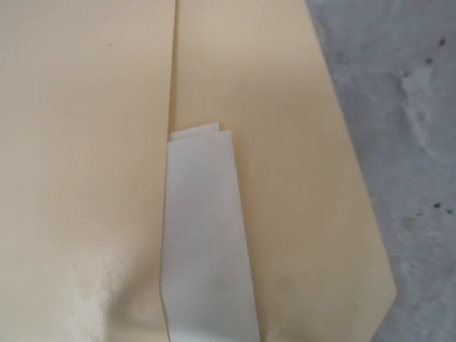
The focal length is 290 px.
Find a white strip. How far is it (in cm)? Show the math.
Pixel: (206, 271)
Edges: (163, 298), (252, 285)
Apparent size = √((252 - 163)² + (298 - 285)²) = 90 px
True size ≈ 3.2 cm
Distance from the camera = focal length · true size / apparent size = 290 · 3.2 / 90 = 10.3 cm
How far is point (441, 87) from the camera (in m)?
0.083
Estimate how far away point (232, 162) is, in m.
0.094
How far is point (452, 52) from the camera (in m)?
0.081
